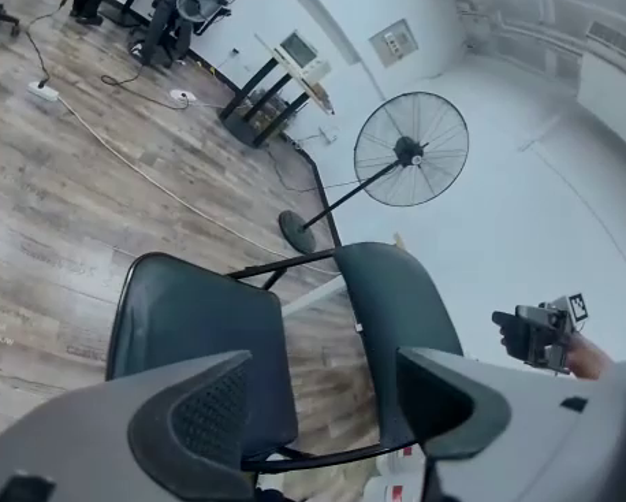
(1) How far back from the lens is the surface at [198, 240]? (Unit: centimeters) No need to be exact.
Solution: 96
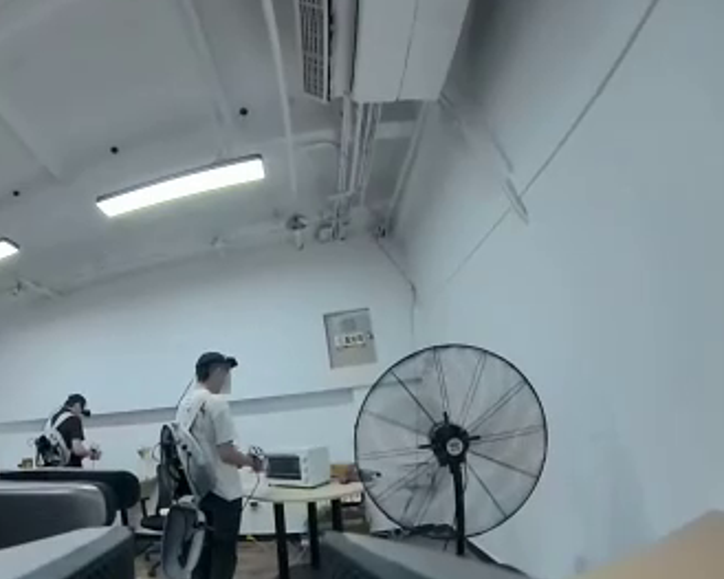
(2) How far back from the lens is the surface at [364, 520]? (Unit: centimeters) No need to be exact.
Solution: 266
